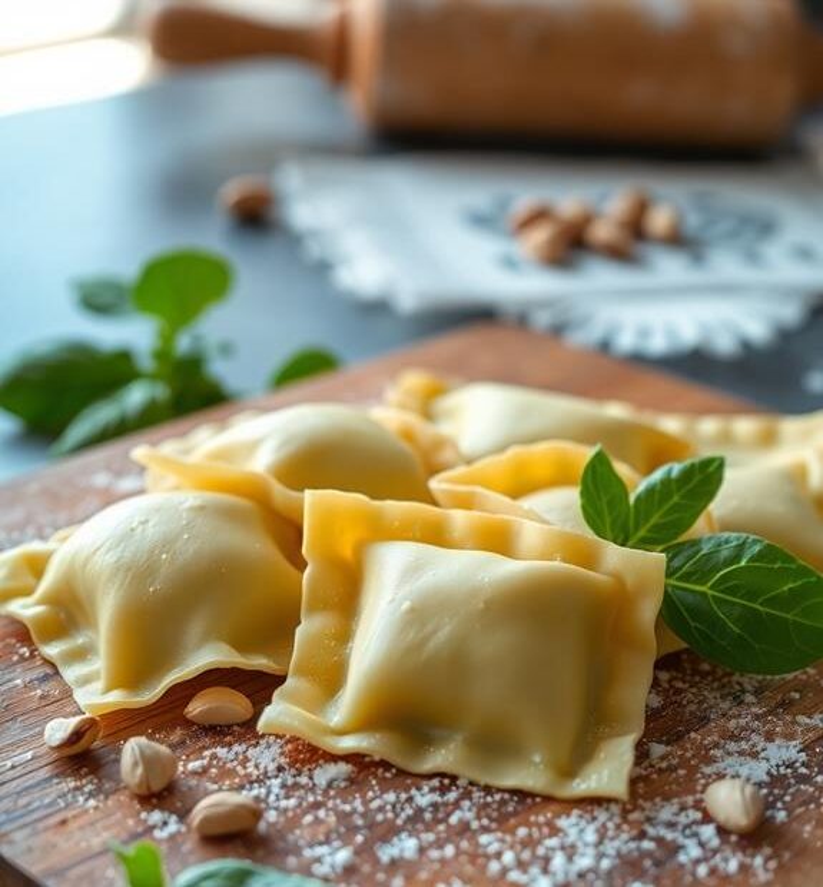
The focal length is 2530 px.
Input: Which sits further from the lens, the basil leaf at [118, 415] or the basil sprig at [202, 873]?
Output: the basil leaf
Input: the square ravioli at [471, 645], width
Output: 60 mm
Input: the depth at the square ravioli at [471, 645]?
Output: 423 mm
